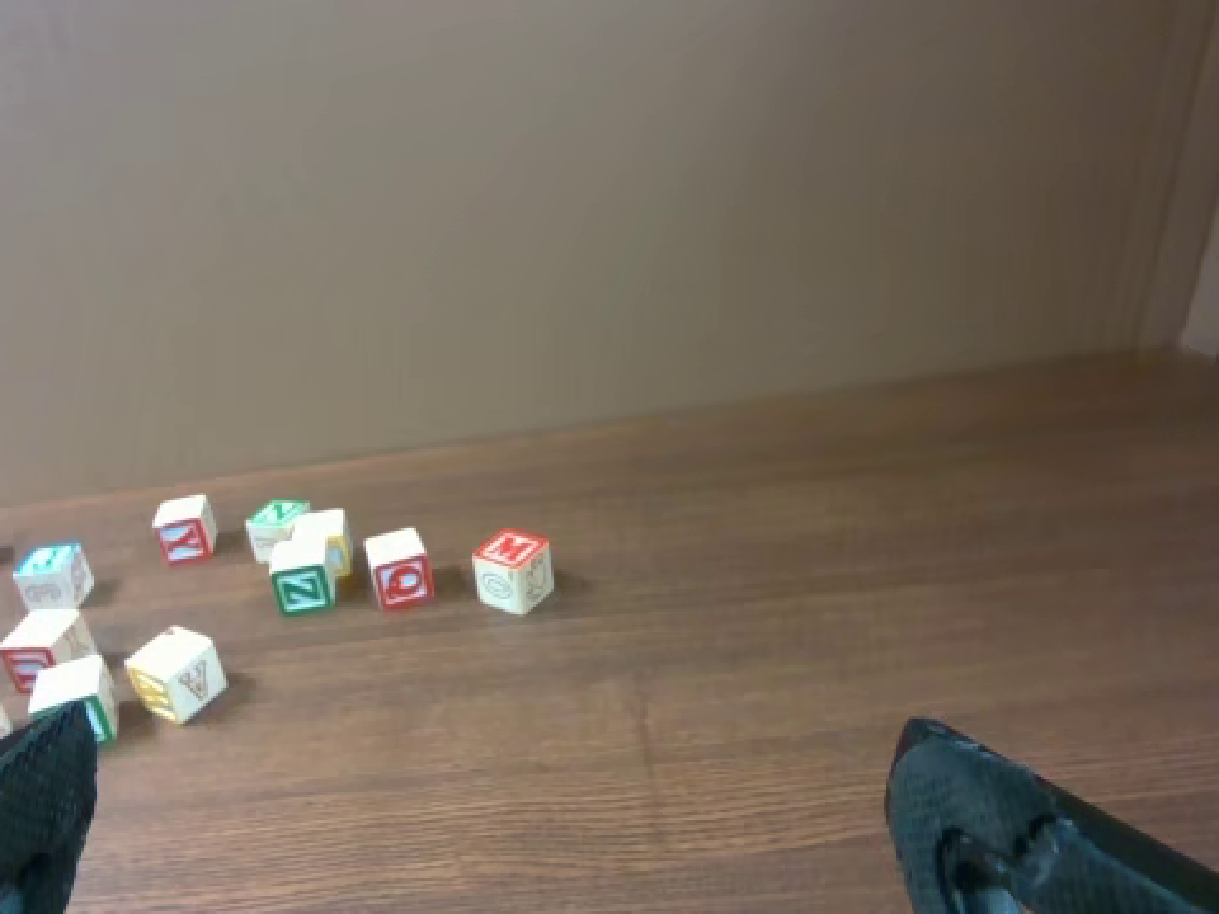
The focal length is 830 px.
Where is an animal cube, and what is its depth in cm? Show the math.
Location: (176, 671)
Opposite edges: (141, 700), (215, 647)
Size in pixels = √((215 − 141)² + (700 − 647)²) = 91 px
Actual size ≈ 4.2 cm
Distance from the camera = focal length × actual size ÷ size in pixels = 830 × 4.2 ÷ 91 = 38.3 cm
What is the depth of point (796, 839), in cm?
29.0
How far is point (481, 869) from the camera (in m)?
0.296
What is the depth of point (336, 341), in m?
0.605
